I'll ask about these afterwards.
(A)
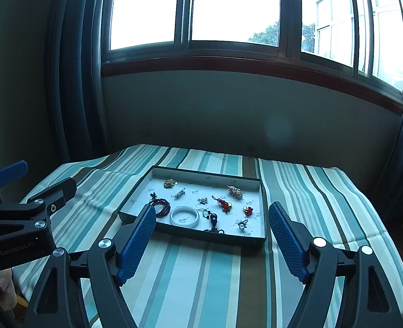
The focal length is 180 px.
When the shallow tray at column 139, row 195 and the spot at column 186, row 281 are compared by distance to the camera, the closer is the spot at column 186, row 281.
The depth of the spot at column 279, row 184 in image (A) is 21.8 inches.
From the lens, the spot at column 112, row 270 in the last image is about 2.5 inches away.
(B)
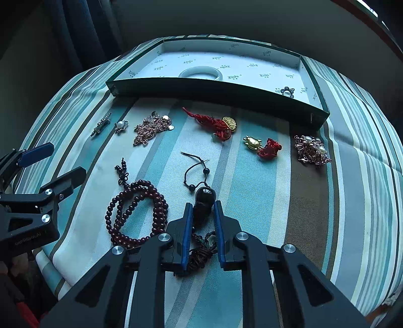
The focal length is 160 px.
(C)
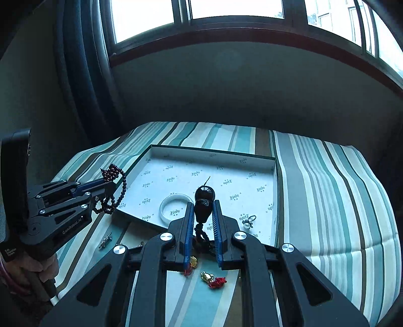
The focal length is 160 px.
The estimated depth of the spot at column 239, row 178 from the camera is 13.0 inches.
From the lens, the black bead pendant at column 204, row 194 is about 4.8 inches away.
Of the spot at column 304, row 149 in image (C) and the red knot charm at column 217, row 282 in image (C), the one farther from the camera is the spot at column 304, row 149 in image (C).
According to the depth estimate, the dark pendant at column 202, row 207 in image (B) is 4.7 inches from the camera.
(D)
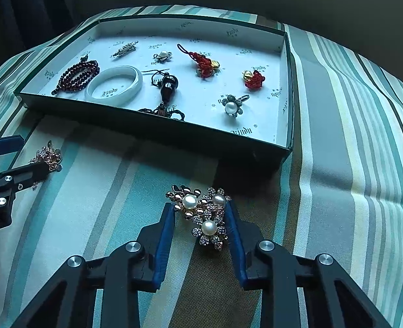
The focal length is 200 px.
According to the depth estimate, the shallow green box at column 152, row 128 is 5.7 inches from the camera.
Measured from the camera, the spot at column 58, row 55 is 8.6 inches away.
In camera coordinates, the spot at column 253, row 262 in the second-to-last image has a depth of 2.2 inches.
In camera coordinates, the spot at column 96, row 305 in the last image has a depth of 3.8 inches.
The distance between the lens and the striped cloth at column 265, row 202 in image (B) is 5.0 inches.
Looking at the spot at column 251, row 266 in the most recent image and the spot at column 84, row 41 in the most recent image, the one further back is the spot at column 84, row 41 in the most recent image.
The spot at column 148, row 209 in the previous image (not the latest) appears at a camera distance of 11.4 inches.
